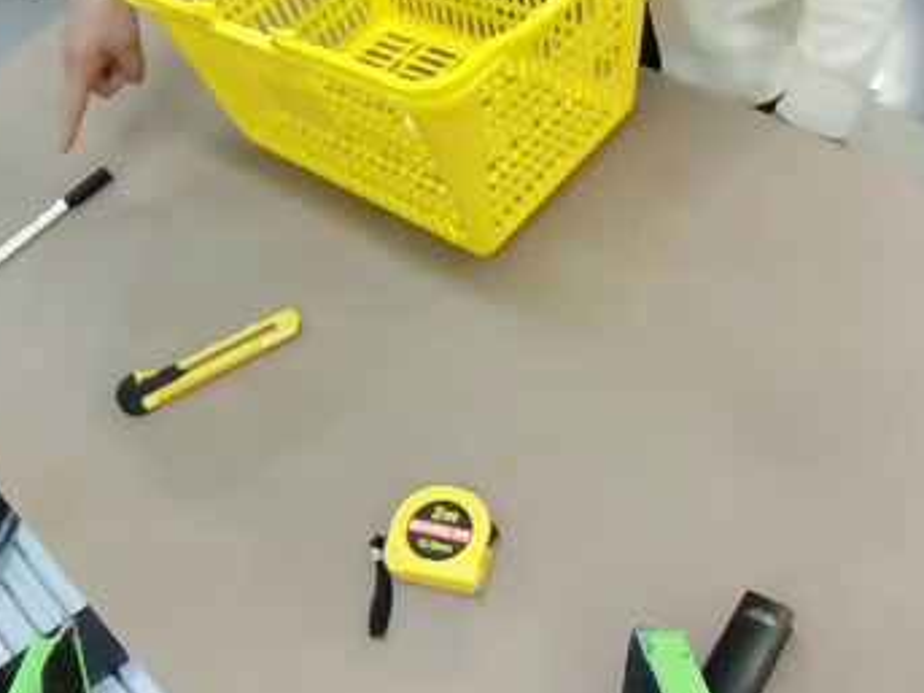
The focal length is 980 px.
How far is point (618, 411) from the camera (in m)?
0.585
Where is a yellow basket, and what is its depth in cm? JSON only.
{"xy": [413, 14], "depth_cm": 85.4}
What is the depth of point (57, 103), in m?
0.990
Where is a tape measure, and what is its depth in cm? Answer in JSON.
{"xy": [437, 543], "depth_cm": 54.6}
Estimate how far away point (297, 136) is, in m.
0.733
